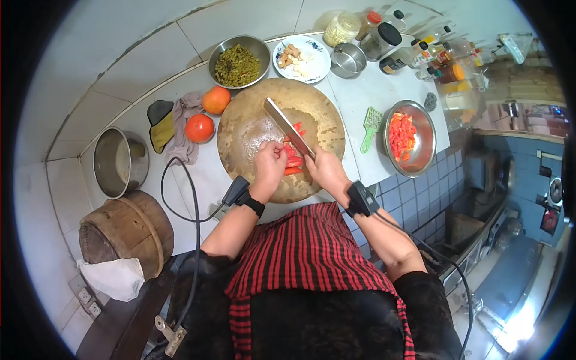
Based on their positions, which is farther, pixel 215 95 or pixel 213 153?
pixel 213 153

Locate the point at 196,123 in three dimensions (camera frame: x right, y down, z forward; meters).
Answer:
(-0.281, -0.160, 0.457)

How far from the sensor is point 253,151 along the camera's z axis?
50.8cm

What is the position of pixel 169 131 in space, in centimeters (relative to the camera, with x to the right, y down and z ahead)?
(-41.3, -15.9, 48.6)

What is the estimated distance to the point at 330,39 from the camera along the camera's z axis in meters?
0.49

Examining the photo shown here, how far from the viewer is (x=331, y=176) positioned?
39.6 cm

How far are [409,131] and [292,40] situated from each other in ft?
1.81

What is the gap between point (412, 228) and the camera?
1657mm

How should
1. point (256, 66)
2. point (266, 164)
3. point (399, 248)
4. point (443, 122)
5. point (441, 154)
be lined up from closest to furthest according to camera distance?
1. point (399, 248)
2. point (266, 164)
3. point (256, 66)
4. point (443, 122)
5. point (441, 154)

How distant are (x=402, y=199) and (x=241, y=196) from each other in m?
1.64

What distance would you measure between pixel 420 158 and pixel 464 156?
2174 millimetres

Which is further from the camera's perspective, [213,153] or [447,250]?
[447,250]

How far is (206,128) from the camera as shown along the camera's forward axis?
472mm

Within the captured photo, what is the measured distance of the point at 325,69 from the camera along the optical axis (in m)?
0.53

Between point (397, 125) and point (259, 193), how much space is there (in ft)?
1.75

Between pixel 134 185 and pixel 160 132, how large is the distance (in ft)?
0.65

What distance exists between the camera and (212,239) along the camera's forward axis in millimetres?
330

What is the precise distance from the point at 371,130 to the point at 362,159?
0.369 ft

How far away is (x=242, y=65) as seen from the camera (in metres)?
0.48

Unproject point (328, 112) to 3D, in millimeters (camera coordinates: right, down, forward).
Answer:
(97, -199, 517)

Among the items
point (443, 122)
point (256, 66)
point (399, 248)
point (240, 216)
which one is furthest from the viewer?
point (443, 122)

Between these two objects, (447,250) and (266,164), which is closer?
(266,164)

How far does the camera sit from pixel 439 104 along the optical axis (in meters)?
0.66
